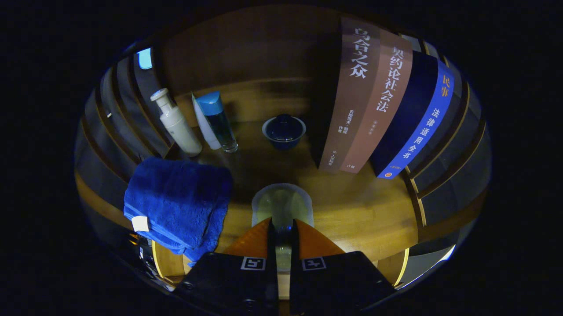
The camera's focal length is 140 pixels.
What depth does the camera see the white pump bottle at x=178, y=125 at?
From the lens, the white pump bottle at x=178, y=125 is about 7.9 inches away.
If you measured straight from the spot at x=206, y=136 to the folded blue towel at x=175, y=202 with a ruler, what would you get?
distance from the spot at x=206, y=136 to the folded blue towel at x=175, y=202 is roughly 6.4 inches
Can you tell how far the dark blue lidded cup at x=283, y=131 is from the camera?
The scene depth at the dark blue lidded cup at x=283, y=131 is 9.1 inches.
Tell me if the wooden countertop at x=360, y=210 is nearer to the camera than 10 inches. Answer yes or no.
yes
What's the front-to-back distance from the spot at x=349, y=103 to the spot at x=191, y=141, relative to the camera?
Subtracting the depth of the spot at x=349, y=103 from that of the spot at x=191, y=141 gives 4.8 inches.
